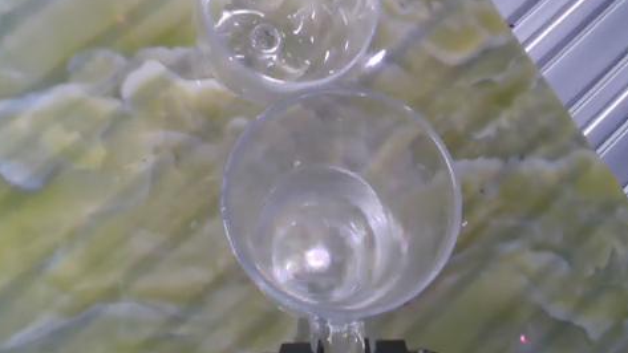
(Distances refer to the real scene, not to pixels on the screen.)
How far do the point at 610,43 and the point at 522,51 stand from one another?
0.258 ft

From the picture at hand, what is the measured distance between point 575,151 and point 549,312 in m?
0.124

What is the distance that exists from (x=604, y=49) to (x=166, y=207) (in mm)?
347

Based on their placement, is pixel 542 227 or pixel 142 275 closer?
pixel 142 275

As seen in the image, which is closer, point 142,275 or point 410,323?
point 142,275

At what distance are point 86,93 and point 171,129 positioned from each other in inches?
2.09

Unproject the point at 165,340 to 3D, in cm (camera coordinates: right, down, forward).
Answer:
(-9.4, 10.4, 38.8)

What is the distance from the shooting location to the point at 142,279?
0.385 metres

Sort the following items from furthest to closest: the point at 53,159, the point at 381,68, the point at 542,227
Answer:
the point at 542,227, the point at 381,68, the point at 53,159

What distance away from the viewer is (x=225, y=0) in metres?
0.373

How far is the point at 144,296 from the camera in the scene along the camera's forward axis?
1.263 ft

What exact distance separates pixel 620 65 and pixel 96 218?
0.398 m

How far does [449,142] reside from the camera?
16.79 inches

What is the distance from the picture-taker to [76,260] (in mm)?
377

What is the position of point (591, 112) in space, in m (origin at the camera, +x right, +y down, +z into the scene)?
(0.215, -0.050, 0.453)

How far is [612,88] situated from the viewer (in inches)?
18.01

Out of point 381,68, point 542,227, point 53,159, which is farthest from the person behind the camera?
point 542,227

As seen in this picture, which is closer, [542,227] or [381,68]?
[381,68]

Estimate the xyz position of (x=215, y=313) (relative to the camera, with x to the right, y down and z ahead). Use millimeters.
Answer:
(-64, 89, 394)

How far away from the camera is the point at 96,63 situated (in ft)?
1.241

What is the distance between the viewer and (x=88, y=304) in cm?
37.8

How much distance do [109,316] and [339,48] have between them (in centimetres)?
22.1

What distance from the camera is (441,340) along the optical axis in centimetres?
42.5
